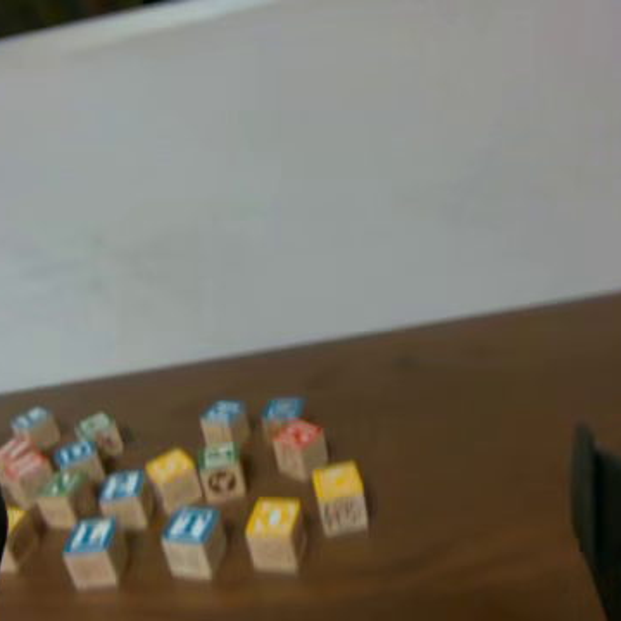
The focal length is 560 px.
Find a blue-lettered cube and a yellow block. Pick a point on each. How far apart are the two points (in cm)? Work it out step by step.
Blue-lettered cube: pixel (95, 552), depth ≈ 35.6 cm
Yellow block: pixel (337, 480), depth ≈ 37.5 cm
Offset in the image plane ≈ 16.2 cm
Depth offset = 37.5 − 35.6 = 1.9 cm
Total distance = √(offset in the image plane² + depth offset²) = √(16.2² + 1.9²) = 16.3 cm
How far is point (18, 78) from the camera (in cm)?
55.2
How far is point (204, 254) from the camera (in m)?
0.614
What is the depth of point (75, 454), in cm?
46.4
